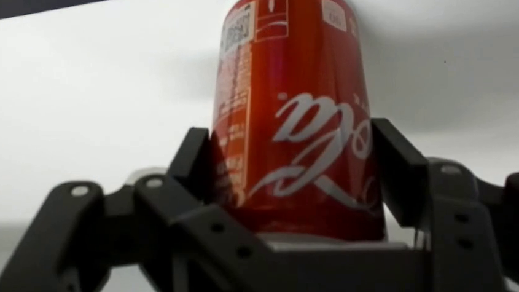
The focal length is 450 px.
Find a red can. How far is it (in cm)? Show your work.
Location: (297, 64)
Endpoints: (213, 126), (368, 106)
Apparent size = √((368 − 213)² + (126 − 106)²) = 156 px
Real size ≈ 5.2 cm
Distance from the camera = focal length × real size / apparent size = 450 × 5.2 / 156 = 15.0 cm
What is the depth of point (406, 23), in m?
0.185
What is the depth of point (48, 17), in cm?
20.3
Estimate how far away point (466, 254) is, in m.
0.087
